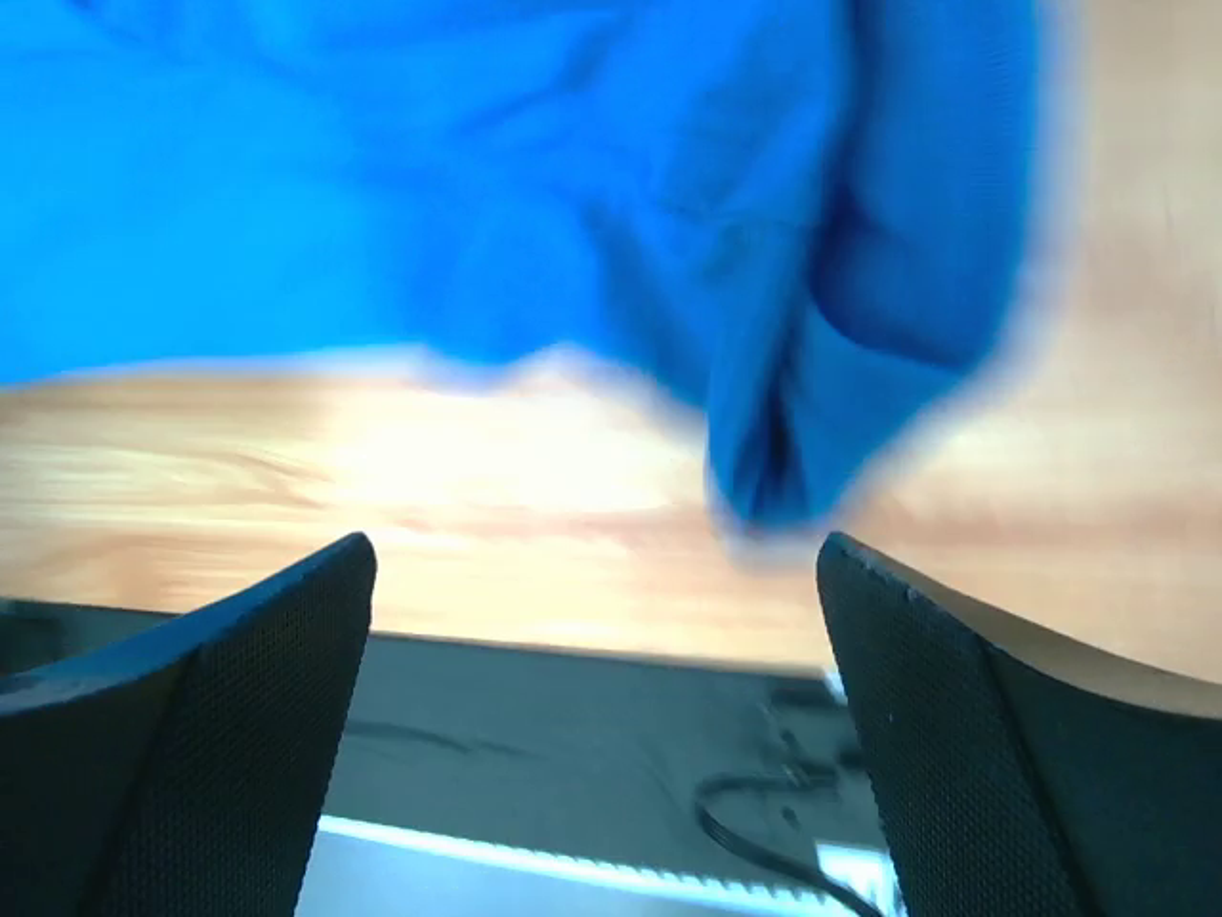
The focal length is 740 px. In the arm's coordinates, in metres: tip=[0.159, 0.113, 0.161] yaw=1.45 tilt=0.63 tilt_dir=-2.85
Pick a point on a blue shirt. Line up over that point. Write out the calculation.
Blue shirt: at (841, 285)
Where the gripper would land: (711, 400)
Gap right in the image ≈ 0.045 m
Gap up in the image ≈ 0.045 m
Image right, in the arm's axes = (cos(yaw), sin(yaw)) = (cos(1.45), sin(1.45)) = (0.121, 0.993)
Image up, in the arm's axes = (-sin(yaw), cos(yaw)) = (-0.993, 0.121)
Move = gap right × image right + gap up × image up = 0.045 × (0.121, 0.993) + 0.045 × (-0.993, 0.121) = (-0.039, 0.050) m
New position = tip + move = (0.159, 0.113) + (-0.039, 0.050) = (0.120, 0.163) m
Length of the move = √((-0.039)² + 0.050²) = 0.063 m
Already lined up (within 0.02 m)? 0.063 ≥ 0.02, so no
